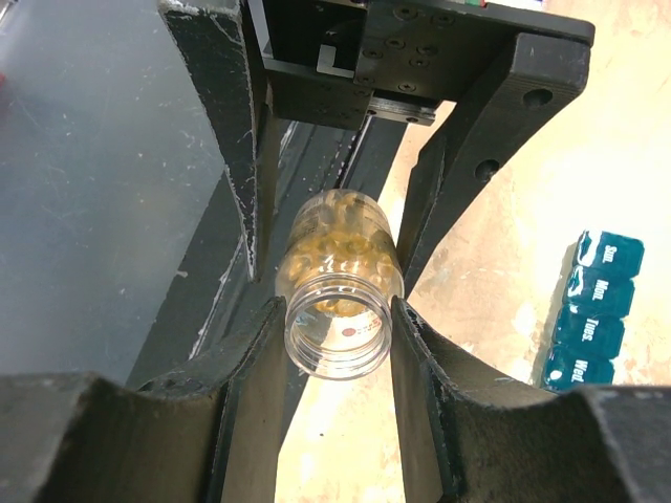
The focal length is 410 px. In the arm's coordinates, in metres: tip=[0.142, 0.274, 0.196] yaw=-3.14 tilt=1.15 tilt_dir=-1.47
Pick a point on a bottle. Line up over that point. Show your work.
Bottle: at (339, 280)
Spot straight below the gripper: (393, 340)
Offset right in the image ≈ 0.001 m
Offset up in the image ≈ 0.008 m
Image right, in the arm's axes = (cos(yaw), sin(yaw)) = (cos(-3.14), sin(-3.14)) = (-1.000, -0.002)
Image up, in the arm's axes = (-sin(yaw), cos(yaw)) = (0.002, -1.000)
Move = offset right * image right + offset up * image up = 0.001 * (-1.000, -0.002) + 0.008 * (0.002, -1.000) = (-0.001, -0.008) m
Goal = tip + move = (0.142, 0.274) + (-0.001, -0.008) = (0.141, 0.266) m
Distance to move = sqrt((-0.001)^2 + (-0.008)^2) = 0.008 m
Lined up already (within 0.02 m)? 0.008 < 0.02, so yes
